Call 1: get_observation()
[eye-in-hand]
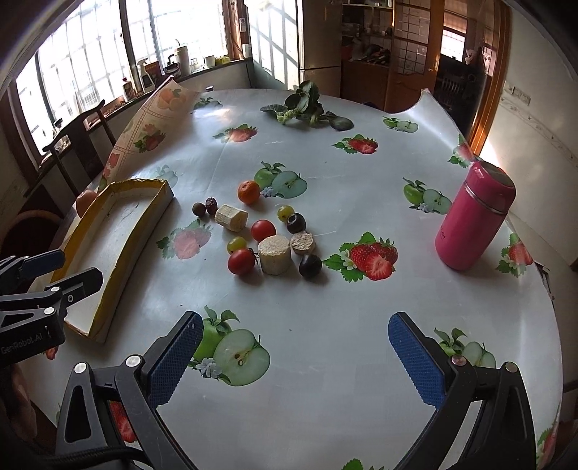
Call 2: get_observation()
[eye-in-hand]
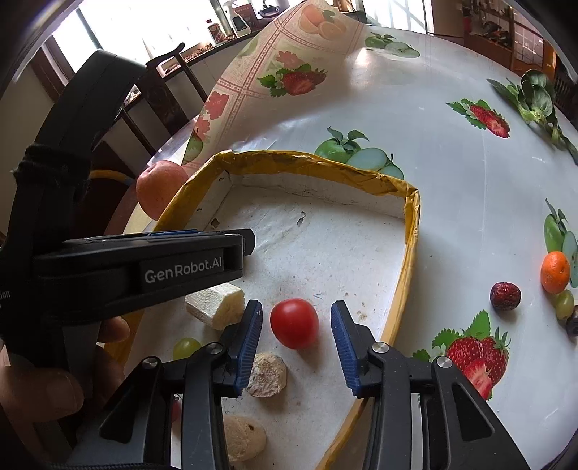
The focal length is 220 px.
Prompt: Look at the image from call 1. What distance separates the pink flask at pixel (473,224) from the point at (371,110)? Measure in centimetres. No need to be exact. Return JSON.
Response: {"estimate_cm": 45}

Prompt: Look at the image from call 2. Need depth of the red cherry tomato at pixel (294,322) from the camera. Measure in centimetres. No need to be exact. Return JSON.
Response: {"estimate_cm": 12}

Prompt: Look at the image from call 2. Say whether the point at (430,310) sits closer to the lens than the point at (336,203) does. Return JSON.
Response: {"estimate": true}

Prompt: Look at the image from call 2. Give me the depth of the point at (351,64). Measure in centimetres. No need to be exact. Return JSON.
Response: {"estimate_cm": 23}

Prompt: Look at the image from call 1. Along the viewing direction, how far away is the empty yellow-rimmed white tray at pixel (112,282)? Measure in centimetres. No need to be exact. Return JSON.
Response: {"estimate_cm": 22}

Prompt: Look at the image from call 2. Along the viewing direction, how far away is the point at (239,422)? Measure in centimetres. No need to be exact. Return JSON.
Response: {"estimate_cm": 10}

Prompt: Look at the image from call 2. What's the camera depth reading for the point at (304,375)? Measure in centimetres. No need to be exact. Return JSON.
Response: {"estimate_cm": 13}

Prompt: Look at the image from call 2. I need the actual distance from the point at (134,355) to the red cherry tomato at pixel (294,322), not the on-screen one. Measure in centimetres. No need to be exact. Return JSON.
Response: {"estimate_cm": 16}

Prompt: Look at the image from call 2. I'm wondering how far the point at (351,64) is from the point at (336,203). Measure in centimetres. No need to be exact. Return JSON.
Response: {"estimate_cm": 23}

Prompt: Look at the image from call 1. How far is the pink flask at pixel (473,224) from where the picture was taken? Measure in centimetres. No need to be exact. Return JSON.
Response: {"estimate_cm": 18}

